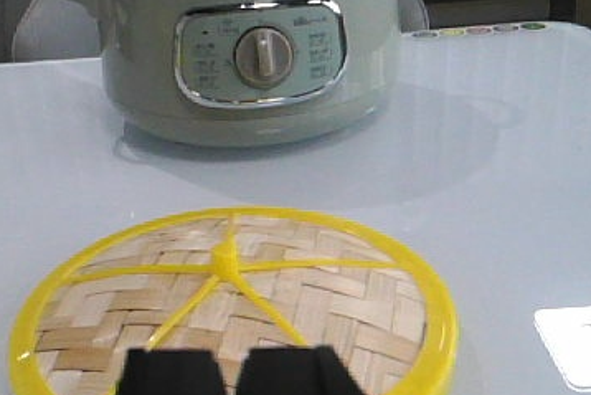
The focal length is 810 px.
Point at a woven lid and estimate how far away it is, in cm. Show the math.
Position in the image: (225, 281)
Edge pixels: (12, 350), (453, 312)
Size in the image = √((453 − 12)² + (350 − 312)²) = 443 px
True size ≈ 21.4 cm
Depth = focal length × true size / size in the image = 810 × 21.4 / 443 = 39.1 cm
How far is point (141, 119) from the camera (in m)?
0.626
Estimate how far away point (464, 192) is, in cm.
54.6
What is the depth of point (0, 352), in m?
0.427
